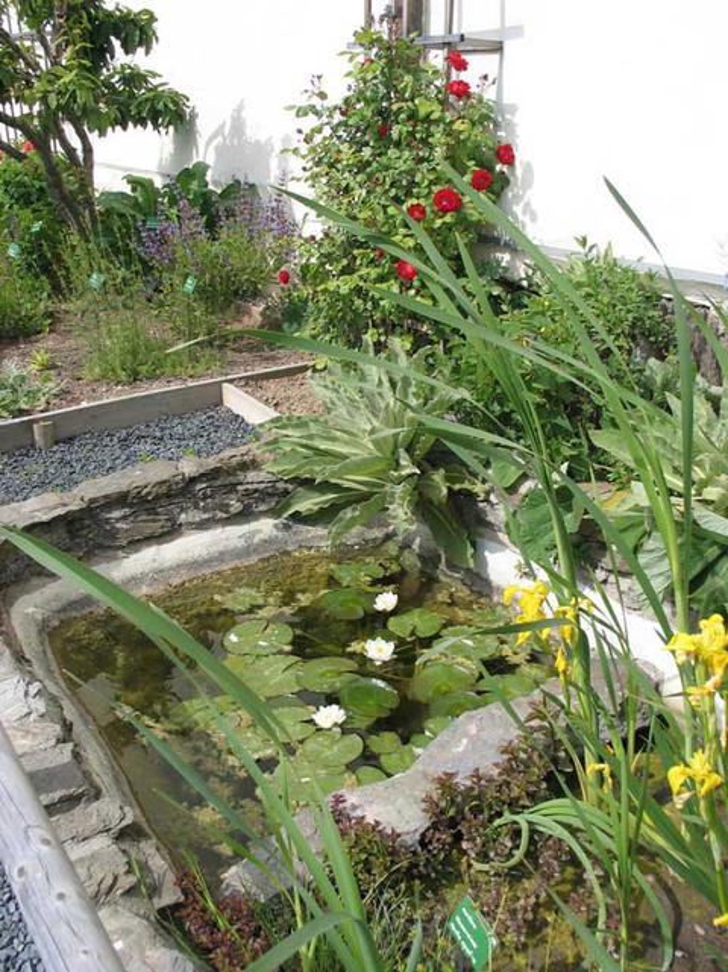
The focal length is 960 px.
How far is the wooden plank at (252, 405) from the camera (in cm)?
493.8
